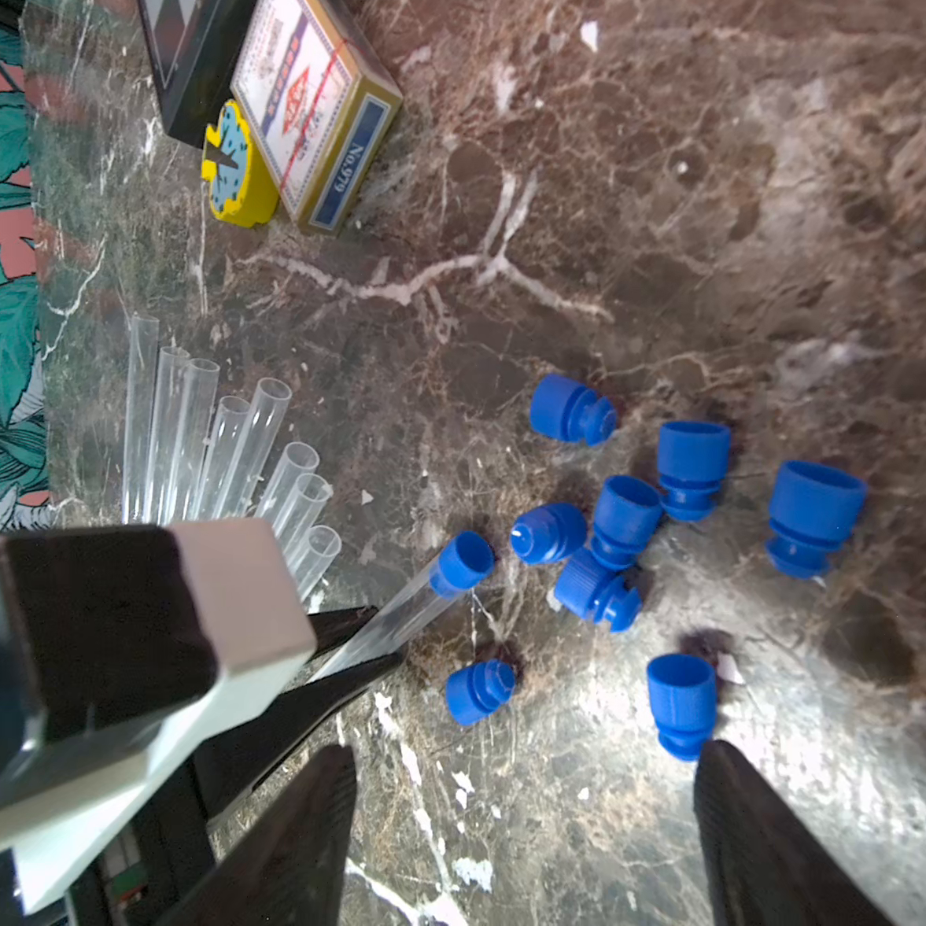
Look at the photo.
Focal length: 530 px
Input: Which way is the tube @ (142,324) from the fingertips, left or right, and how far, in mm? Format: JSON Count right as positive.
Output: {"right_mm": -264}
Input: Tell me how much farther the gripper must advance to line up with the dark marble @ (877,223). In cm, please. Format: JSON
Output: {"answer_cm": 5.2}
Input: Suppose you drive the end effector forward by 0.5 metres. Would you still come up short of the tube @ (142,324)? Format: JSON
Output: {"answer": false}
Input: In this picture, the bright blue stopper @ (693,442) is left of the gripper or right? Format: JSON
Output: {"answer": "right"}
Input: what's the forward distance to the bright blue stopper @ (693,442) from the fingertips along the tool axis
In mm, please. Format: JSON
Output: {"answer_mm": 45}
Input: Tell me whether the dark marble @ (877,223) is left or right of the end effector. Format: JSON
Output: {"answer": "right"}
